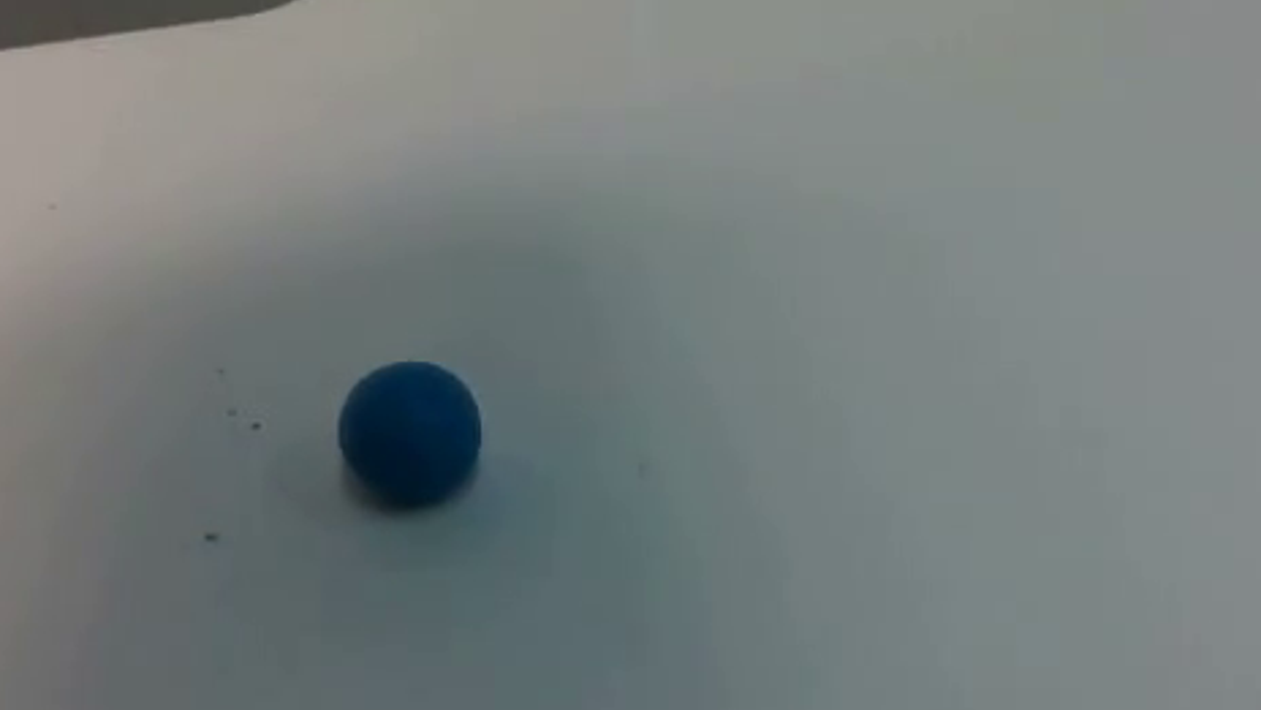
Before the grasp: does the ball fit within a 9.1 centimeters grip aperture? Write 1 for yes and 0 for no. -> 1
